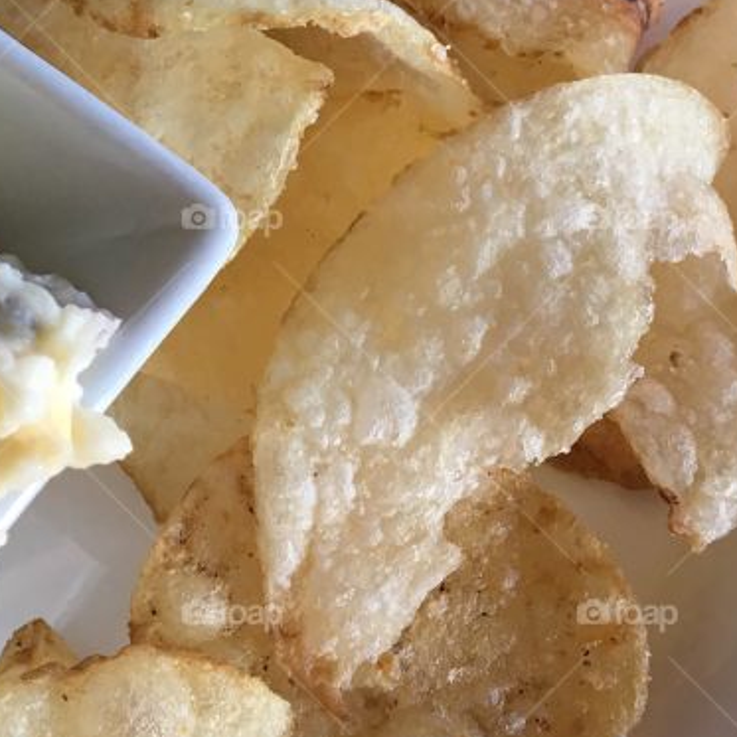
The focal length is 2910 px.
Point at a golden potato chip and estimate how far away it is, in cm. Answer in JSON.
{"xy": [465, 344], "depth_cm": 29.3}
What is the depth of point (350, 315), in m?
0.292
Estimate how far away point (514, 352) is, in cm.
29.3
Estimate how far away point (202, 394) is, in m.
0.303
